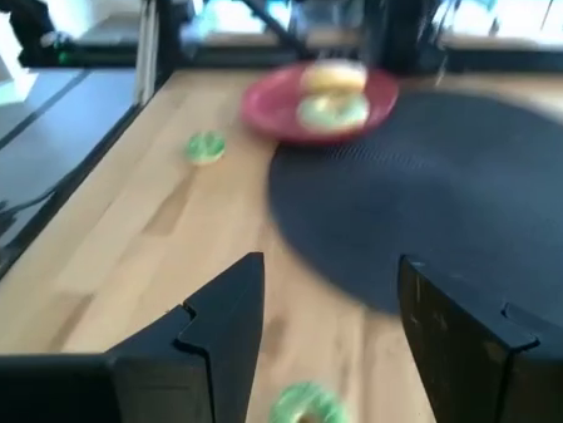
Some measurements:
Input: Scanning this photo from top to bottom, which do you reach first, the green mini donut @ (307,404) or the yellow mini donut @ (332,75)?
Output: the yellow mini donut
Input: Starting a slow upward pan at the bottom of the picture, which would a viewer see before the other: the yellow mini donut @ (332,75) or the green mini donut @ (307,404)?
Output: the green mini donut
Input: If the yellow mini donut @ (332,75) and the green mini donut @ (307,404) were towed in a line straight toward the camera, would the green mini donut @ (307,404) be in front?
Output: yes
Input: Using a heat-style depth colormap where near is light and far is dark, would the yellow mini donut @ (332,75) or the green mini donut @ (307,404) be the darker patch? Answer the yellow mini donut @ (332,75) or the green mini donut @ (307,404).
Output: the yellow mini donut
